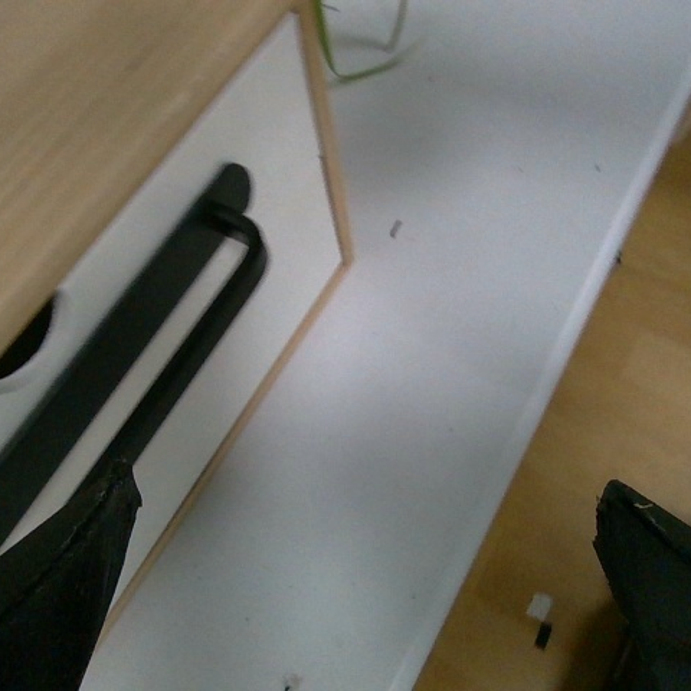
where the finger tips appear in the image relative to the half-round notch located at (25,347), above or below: Below.
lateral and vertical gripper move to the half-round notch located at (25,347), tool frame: Left 10.2 cm; down 2.4 cm.
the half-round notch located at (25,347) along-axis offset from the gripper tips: 8.9 cm.
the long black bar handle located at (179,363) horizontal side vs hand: Left.
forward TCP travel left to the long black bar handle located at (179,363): 10.6 cm.
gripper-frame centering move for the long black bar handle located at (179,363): Left 5.5 cm; down 4.1 cm.
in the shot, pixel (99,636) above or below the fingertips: Below.
